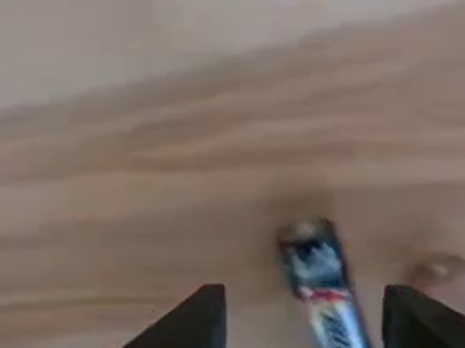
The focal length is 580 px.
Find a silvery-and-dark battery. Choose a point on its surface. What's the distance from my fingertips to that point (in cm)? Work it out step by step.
Where the fingertips would meet: pixel (299, 314), depth ≈ 11.0 cm
Silvery-and-dark battery: pixel (334, 330), depth ≈ 13.2 cm
Forward = object depth − fingertip depth = 13.2 − 11.0 = 2.2 cm
Right of the fingertips ≈ 1.0 cm
Down from the fingertips ≈ 0.8 cm
Total distance = √(forward² + right² + down²) = √(2.2² + 1.0² + 0.8²) = 2.5 cm
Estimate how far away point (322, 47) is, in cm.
12.3
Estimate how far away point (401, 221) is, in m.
0.13
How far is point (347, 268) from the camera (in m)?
0.13
